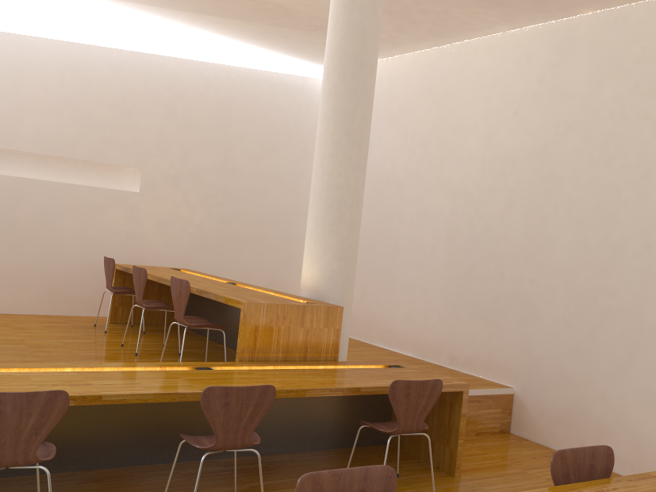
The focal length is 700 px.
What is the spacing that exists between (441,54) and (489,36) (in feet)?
2.27

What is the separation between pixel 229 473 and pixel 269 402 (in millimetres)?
972

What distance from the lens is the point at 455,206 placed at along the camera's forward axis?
21.9ft

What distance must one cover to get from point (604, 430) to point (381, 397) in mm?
1653

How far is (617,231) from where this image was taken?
5.13 meters

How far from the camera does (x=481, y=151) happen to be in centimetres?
644

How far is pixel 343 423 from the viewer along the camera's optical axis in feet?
16.2

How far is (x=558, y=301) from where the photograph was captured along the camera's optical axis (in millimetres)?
5547

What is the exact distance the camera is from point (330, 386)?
4.03m

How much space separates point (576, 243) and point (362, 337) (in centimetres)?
303

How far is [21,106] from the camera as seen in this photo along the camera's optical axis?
718cm

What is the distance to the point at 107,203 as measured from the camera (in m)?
7.67

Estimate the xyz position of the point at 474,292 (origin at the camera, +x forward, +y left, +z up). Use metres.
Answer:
(6.37, -1.34, -0.42)

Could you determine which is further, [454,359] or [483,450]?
[454,359]

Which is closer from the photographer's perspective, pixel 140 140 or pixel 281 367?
pixel 281 367

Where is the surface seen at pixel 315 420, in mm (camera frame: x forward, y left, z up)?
(4824, 85, -1189)

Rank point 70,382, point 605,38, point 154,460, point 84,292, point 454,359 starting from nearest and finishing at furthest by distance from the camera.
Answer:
point 70,382, point 154,460, point 605,38, point 454,359, point 84,292

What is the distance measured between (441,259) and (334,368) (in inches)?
98.8

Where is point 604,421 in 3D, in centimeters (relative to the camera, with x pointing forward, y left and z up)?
(509, -202, -128)

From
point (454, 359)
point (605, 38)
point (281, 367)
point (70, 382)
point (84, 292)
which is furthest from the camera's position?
point (84, 292)

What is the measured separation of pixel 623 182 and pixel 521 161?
1.06m

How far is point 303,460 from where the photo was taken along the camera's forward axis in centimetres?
460

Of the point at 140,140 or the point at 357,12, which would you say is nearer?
the point at 357,12
